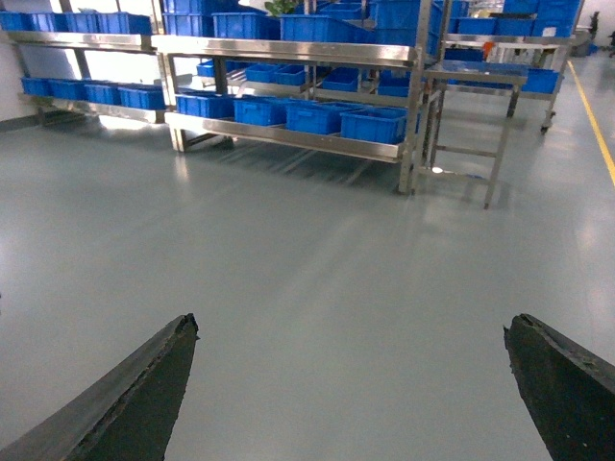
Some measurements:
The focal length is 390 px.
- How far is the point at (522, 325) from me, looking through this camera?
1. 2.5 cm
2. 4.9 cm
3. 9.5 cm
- 3.
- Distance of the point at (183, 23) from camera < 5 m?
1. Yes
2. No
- 1.
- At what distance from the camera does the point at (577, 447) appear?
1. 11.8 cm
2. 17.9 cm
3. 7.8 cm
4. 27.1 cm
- 3.
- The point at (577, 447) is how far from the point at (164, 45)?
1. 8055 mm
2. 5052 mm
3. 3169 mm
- 3.
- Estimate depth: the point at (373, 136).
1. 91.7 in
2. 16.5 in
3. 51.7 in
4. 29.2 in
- 1.
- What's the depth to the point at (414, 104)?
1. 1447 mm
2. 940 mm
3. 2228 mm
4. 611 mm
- 3.
